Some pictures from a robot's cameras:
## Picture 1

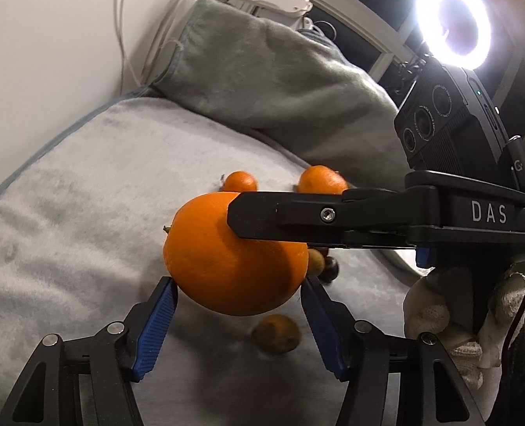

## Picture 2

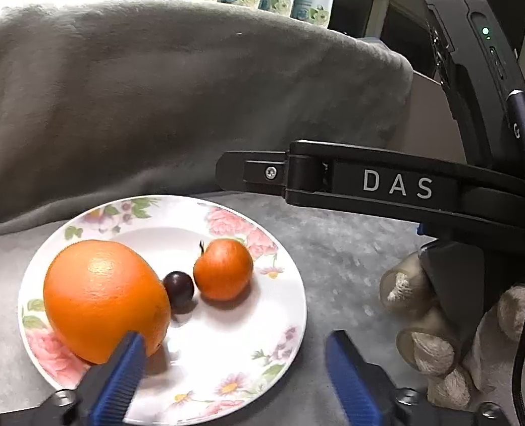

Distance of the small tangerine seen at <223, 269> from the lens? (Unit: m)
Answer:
about 0.182 m
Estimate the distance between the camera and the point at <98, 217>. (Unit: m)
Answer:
about 0.212 m
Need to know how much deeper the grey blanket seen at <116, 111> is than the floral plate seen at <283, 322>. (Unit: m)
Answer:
about 0.050 m
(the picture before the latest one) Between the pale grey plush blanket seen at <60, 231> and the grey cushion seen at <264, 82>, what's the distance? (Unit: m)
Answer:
about 0.339 m
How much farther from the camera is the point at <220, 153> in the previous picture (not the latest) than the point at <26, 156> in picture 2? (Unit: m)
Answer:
0.103 m
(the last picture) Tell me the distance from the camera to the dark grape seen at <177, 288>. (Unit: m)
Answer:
about 0.181 m
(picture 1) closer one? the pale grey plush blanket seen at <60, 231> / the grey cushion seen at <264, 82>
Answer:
the pale grey plush blanket
